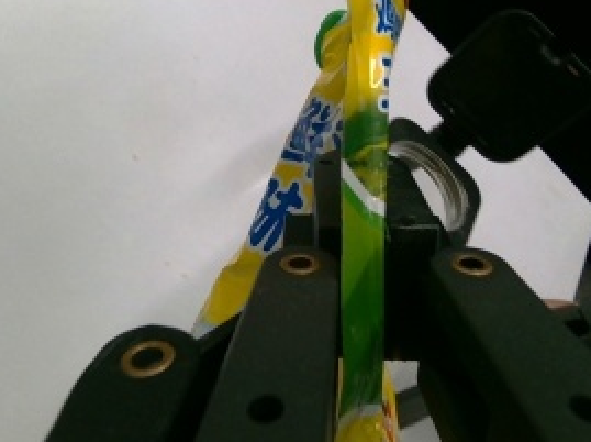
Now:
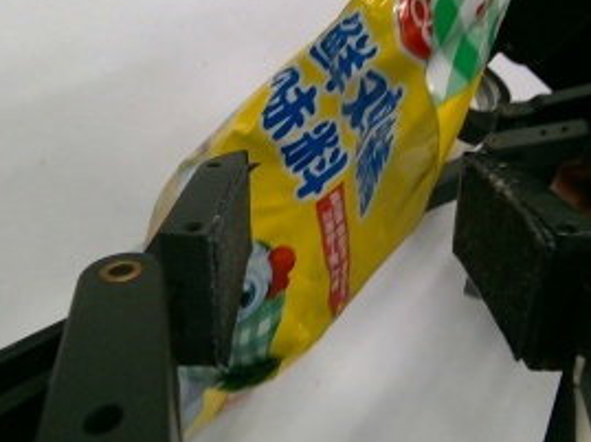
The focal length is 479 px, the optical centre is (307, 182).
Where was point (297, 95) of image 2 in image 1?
moved
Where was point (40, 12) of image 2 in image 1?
out of view
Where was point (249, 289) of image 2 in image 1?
out of view
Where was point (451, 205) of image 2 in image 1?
hidden
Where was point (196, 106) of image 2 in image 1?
[120, 217]
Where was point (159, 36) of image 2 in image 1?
[80, 126]
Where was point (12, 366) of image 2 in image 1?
on the gripper
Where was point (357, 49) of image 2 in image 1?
moved
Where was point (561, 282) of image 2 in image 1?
on the gripper
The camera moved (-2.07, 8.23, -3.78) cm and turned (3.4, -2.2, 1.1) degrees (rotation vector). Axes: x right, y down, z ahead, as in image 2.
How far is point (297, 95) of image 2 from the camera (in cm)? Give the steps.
Same point in image 1: it moved, so can't triangulate
Estimated depth ≈ 15.8 cm
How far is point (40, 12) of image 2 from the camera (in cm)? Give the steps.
Same point in image 1: out of view, so can't triangulate
Estimated depth ≈ 27.6 cm
